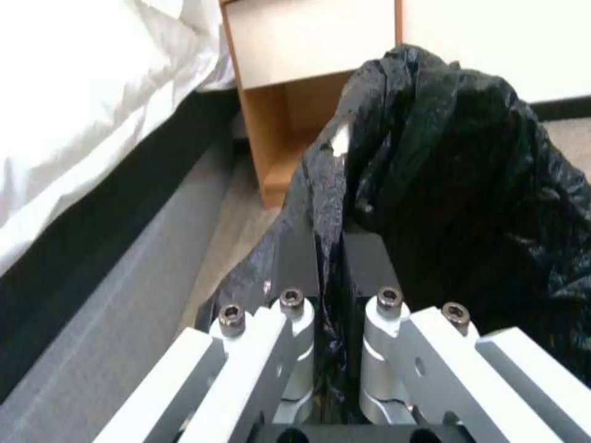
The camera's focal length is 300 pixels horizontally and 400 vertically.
the surface at (266, 72)/the surface at (395, 101) farther from lens: the surface at (266, 72)
the surface at (89, 255) depth estimate: 46.8 centimetres
depth reading for the surface at (308, 64): 68.7 centimetres
direct distance the surface at (89, 255)–the surface at (308, 64): 51.7 centimetres
distance from camera to the surface at (497, 38): 85.1 centimetres
